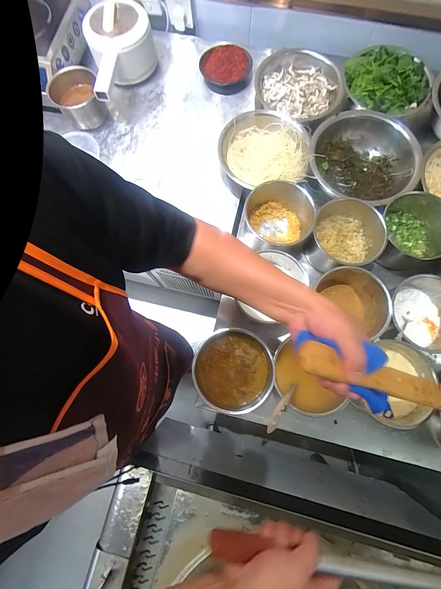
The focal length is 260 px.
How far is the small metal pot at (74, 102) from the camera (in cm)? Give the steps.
Edge pixels: (59, 71), (102, 125)
Physical size ≈ 21.6 cm
Size in the image = √((102 - 59)² + (125 - 71)²) = 69 px
Distance = focal length · physical size / size in the image = 260 · 21.6 / 69 = 81.4 cm
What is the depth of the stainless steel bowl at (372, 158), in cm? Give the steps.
Edge pixels: (310, 160), (422, 160)
Physical size ≈ 31.0 cm
Size in the image = 422 - 310 = 112 px
Distance = focal length · physical size / size in the image = 260 · 31.0 / 112 = 72.0 cm
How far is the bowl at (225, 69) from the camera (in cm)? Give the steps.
Edge pixels: (199, 69), (252, 69)
Physical size ≈ 17.3 cm
Size in the image = 252 - 199 = 53 px
Distance = focal length · physical size / size in the image = 260 · 17.3 / 53 = 84.9 cm
